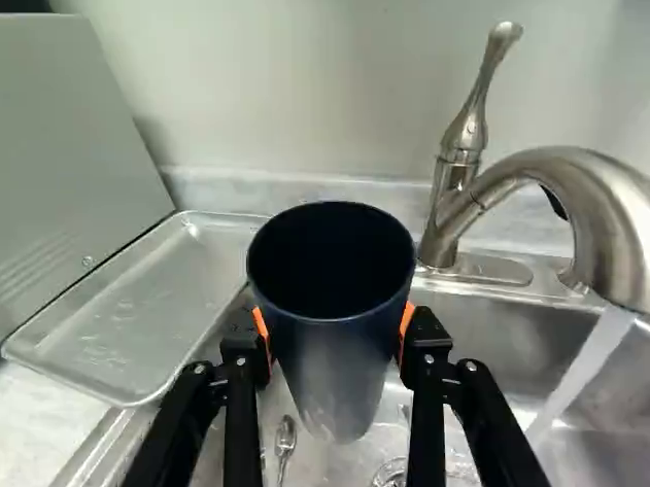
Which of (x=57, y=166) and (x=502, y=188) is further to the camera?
(x=57, y=166)

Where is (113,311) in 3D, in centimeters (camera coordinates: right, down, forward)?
(-28.4, 9.2, 33.3)

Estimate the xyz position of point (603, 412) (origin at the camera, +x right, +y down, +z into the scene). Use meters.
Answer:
(0.389, 0.236, 0.302)

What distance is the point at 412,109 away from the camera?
353mm

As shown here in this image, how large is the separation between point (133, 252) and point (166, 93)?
0.273m

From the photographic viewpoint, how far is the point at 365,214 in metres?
0.148

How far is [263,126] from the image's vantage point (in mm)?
420

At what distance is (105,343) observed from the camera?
0.292 meters

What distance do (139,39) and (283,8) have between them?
9.46 inches

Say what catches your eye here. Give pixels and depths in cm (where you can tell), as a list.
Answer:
- dark blue tumbler (330, 357)
- sink (499, 332): 33.4 cm
- metal tray (128, 393): 22.6 cm
- spoon (284, 438): 36.3 cm
- faucet (601, 217): 11.3 cm

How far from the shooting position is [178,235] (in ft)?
1.564

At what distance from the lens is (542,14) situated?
0.266 metres

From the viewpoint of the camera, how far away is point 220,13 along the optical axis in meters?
0.344

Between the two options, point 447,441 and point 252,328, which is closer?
point 252,328

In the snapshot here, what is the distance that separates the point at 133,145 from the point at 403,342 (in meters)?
0.490

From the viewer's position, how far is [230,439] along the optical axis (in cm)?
8.8

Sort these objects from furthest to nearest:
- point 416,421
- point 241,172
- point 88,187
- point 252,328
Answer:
point 241,172 → point 88,187 → point 252,328 → point 416,421

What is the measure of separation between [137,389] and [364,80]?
45.2cm
